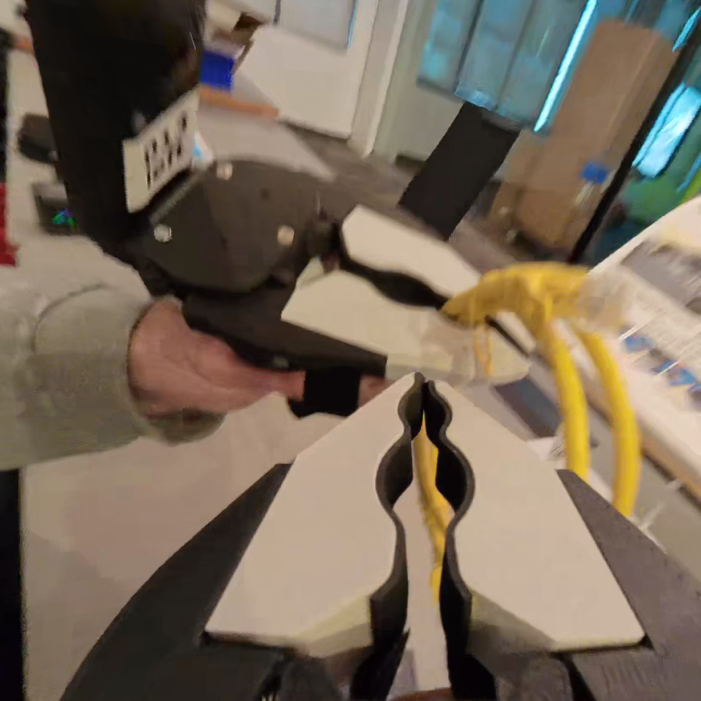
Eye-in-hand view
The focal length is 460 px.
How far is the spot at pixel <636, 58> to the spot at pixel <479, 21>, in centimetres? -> approx 275.6 cm
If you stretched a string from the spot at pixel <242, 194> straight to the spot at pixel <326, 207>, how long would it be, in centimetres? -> About 3.2 cm apart.
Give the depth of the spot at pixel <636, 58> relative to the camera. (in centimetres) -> 325.2 cm, roughly.
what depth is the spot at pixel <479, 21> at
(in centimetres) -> Its depth is about 549.2 cm.
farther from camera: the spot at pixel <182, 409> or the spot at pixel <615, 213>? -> Looks like the spot at pixel <615, 213>.
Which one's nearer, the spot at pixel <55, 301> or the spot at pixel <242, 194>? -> The spot at pixel <242, 194> is in front.
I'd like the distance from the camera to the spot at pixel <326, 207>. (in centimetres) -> Approximately 20.2 cm.
